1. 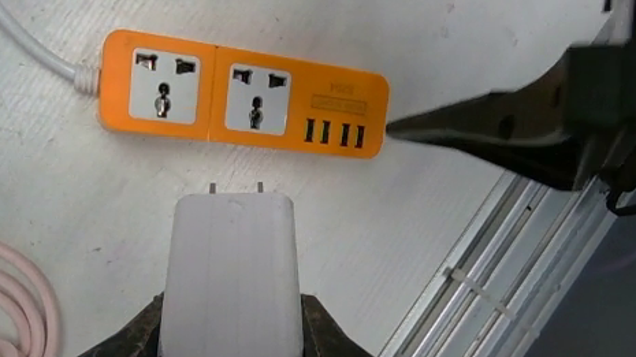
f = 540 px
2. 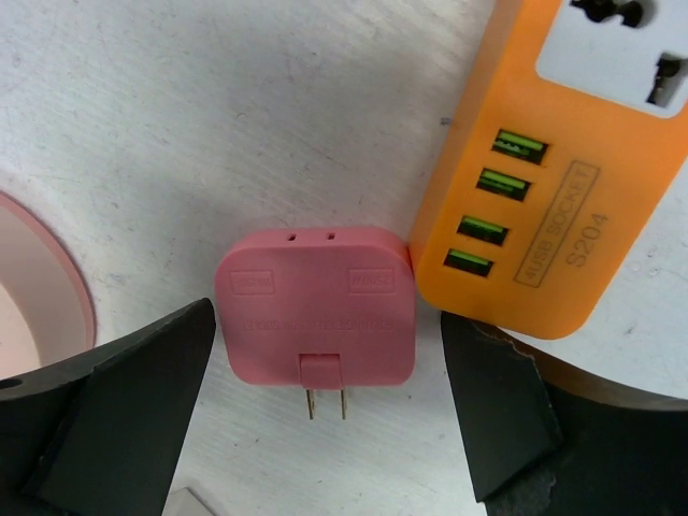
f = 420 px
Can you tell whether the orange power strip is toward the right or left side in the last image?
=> Right.
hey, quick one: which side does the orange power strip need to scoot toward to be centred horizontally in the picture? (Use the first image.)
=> Right.
